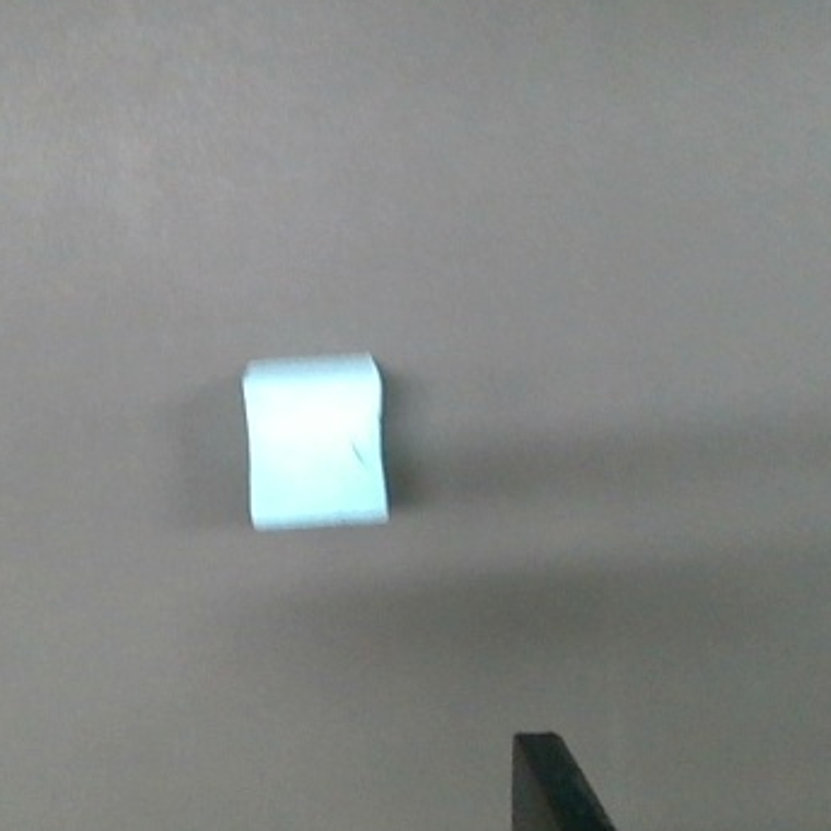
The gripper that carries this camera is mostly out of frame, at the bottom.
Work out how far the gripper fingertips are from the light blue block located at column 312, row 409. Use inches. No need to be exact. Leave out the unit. 9
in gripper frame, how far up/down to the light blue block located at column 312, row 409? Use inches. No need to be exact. up: 2
